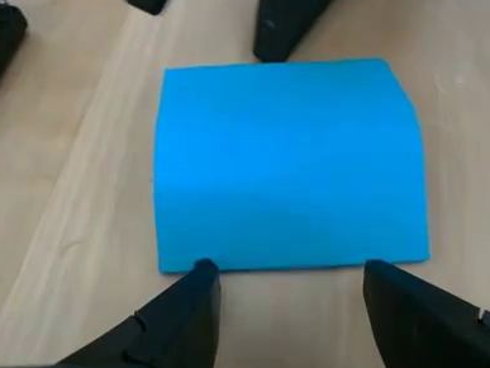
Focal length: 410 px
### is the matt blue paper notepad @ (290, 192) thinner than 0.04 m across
No

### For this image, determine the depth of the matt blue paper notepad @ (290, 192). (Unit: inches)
About 4.4 in

